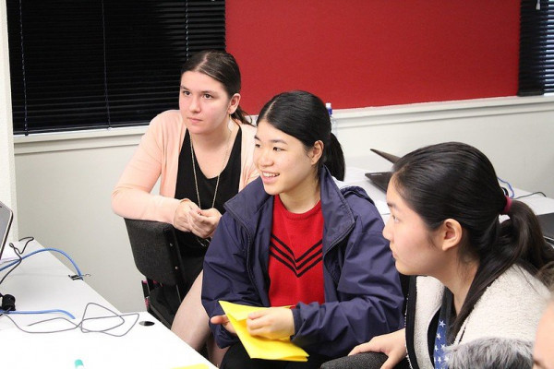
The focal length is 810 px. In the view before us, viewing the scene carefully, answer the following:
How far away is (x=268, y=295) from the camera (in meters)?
2.44

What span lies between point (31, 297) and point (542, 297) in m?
1.41

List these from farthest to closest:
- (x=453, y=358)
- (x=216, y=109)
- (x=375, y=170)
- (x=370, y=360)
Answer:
1. (x=375, y=170)
2. (x=216, y=109)
3. (x=370, y=360)
4. (x=453, y=358)

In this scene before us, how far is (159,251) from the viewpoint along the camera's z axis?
2.76 m

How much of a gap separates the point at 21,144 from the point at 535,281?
259 centimetres

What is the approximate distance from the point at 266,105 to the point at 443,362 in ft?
3.22

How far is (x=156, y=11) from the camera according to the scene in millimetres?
3795

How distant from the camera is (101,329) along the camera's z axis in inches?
79.4

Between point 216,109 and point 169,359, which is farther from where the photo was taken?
point 216,109

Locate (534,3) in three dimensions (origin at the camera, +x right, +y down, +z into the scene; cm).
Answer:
(144, -101, 453)

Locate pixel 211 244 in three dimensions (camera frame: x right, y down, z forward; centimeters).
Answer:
(-20, 18, 247)

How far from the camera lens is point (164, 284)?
2.91 meters

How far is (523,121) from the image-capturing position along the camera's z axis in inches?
185

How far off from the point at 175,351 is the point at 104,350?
0.55ft

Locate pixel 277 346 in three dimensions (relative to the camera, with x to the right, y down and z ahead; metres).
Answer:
(0.00, 0.42, 2.12)

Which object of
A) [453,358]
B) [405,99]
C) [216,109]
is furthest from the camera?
[405,99]

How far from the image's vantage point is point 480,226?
5.76ft

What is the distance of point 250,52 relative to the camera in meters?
4.04

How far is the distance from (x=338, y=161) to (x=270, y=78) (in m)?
1.63

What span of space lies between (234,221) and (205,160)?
1.97 ft

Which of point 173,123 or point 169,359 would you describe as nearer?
point 169,359

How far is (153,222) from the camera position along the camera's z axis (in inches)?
109

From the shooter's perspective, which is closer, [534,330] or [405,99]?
[534,330]
